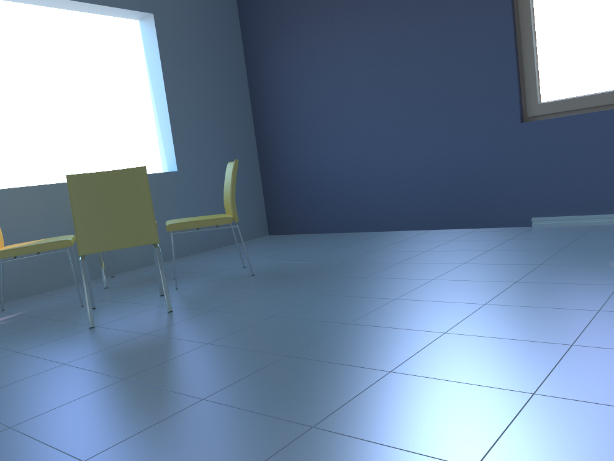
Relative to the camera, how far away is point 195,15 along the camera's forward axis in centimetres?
476

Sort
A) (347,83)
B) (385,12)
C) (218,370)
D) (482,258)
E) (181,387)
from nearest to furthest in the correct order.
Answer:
1. (181,387)
2. (218,370)
3. (482,258)
4. (385,12)
5. (347,83)

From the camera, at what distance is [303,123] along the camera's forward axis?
16.1ft

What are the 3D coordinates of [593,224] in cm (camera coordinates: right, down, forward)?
(185, -4, 354)

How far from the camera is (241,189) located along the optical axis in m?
5.12

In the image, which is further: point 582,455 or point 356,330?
point 356,330

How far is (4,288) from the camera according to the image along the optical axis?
138 inches

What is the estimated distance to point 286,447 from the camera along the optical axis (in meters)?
1.19

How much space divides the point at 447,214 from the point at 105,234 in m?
2.59

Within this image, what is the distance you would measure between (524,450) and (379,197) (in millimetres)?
3542

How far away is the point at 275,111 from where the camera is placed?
5.07 metres

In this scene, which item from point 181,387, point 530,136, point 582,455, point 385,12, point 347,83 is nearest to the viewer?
point 582,455

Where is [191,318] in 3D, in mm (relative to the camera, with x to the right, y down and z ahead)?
(-514, 391, 2449)

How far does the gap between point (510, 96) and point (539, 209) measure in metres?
0.79

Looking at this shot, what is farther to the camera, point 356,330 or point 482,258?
point 482,258

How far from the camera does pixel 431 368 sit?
1.53 metres

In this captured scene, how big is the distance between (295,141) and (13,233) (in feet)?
7.99

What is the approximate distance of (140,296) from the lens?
3110mm

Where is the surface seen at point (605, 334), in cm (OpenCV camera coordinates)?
(87, 30, 161)

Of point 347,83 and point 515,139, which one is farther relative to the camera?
point 347,83

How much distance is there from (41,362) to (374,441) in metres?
1.45

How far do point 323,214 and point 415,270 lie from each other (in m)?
2.14

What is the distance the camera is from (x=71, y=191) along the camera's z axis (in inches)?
96.6
